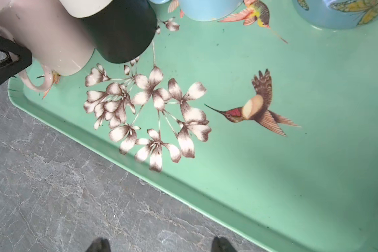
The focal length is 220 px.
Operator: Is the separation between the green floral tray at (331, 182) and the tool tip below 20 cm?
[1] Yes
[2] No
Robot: 1
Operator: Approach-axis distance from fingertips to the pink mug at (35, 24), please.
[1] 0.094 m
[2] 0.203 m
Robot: 2
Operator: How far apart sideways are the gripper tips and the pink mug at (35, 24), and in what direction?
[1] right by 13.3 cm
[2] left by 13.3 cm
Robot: 2
